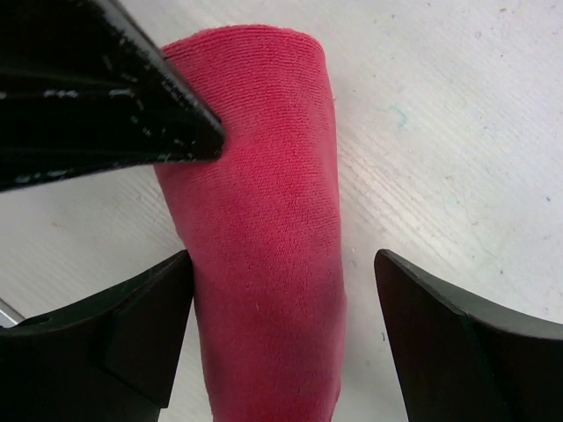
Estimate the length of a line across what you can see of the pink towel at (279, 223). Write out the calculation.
True span ≈ 6.3 cm
Opposite edges: (178, 230), (338, 220)
Span in pixels = √((338 − 178)² + (230 − 220)²) = 160 px
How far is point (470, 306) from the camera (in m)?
0.090
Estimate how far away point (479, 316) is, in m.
0.081
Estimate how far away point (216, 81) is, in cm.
12.0
